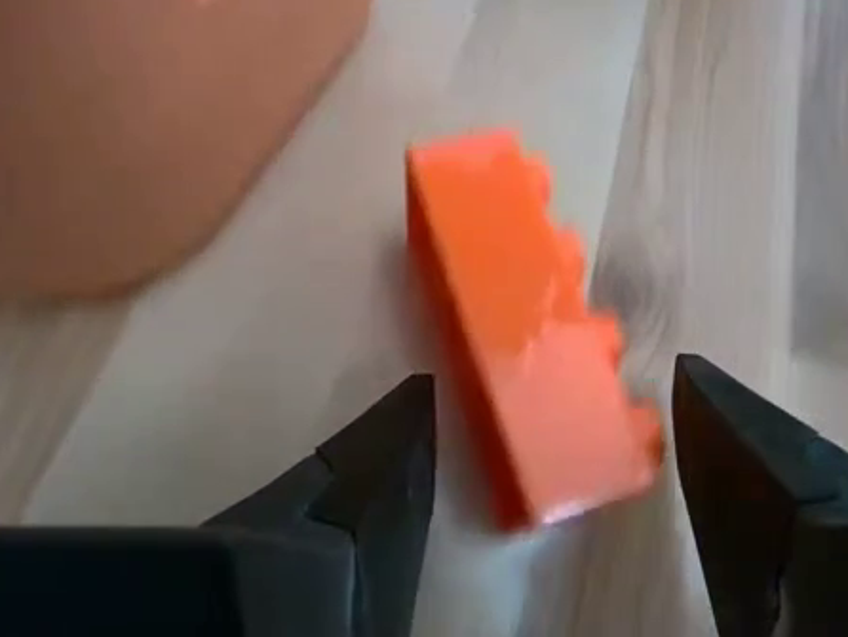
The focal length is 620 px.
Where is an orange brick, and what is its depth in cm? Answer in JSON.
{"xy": [529, 356], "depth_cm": 9.0}
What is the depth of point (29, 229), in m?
0.090
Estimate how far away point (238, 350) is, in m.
0.120
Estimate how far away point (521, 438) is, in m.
0.085
